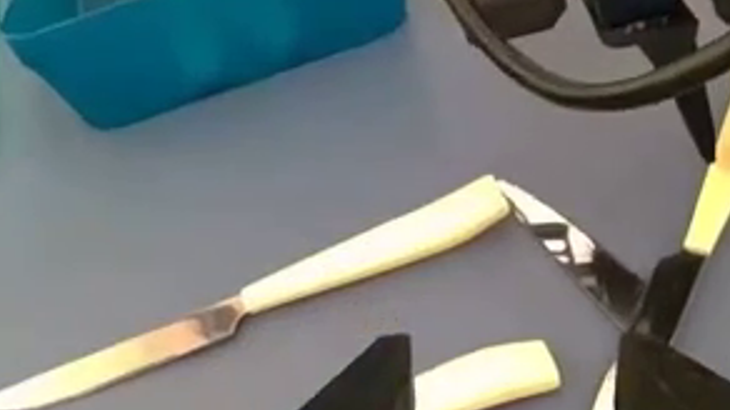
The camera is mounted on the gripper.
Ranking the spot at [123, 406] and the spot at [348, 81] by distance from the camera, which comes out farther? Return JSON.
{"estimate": "spot at [348, 81]"}
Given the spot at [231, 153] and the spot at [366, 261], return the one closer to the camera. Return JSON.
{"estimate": "spot at [366, 261]"}
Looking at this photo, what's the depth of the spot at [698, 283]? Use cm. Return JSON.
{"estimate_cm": 28.7}
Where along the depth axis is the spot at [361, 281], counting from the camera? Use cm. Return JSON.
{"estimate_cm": 32.3}
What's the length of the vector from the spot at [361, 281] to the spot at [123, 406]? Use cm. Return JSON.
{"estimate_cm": 10.1}
